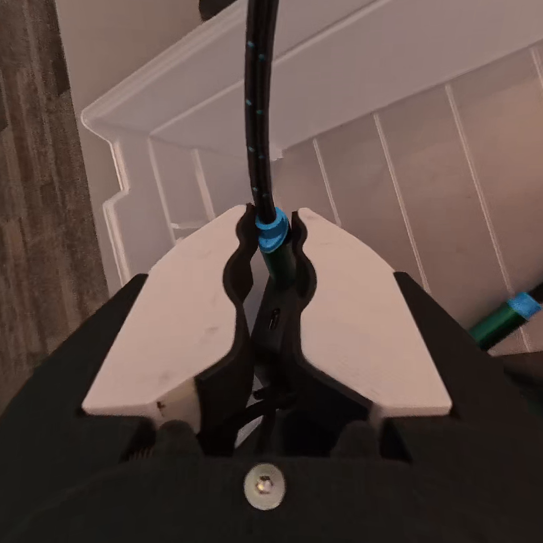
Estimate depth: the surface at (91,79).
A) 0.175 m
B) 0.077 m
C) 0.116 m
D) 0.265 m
D) 0.265 m
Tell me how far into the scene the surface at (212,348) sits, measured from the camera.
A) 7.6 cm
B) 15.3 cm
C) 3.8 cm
A) 7.6 cm
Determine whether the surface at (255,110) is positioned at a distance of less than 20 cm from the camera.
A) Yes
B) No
A) Yes
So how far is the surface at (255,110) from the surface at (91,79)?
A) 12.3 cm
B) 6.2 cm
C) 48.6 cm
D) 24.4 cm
D) 24.4 cm
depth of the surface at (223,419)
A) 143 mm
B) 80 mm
B) 80 mm
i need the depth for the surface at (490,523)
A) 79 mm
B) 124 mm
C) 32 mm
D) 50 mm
D) 50 mm
